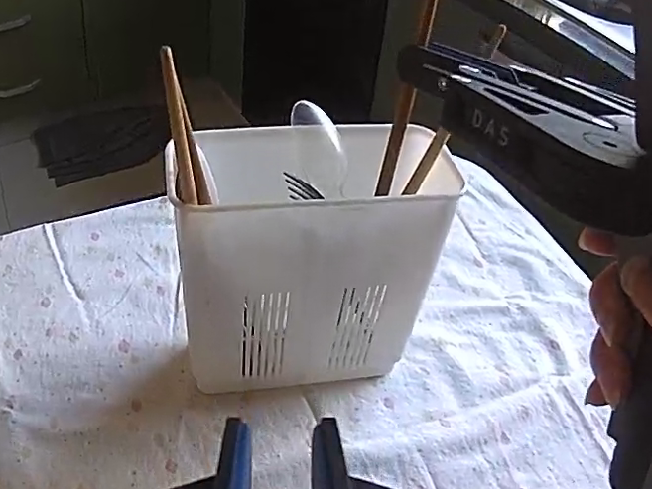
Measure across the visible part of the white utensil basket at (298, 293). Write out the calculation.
Real span ≈ 13.4 cm
Edges: (181, 264), (444, 238)
Apparent span = √((444 − 181)² + (264 − 238)²) = 264 px
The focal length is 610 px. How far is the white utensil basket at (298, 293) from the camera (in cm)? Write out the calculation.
Distance from the camera = focal length × real span / apparent span = 610 × 13.4 / 264 = 31.0 cm
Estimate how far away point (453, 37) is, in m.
0.894
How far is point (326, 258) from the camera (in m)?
0.304
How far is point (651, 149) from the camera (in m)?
0.144
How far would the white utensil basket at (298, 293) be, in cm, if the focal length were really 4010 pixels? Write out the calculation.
Distance from the camera = focal length × real span / apparent span = 4010 × 13.4 / 264 = 203.5 cm
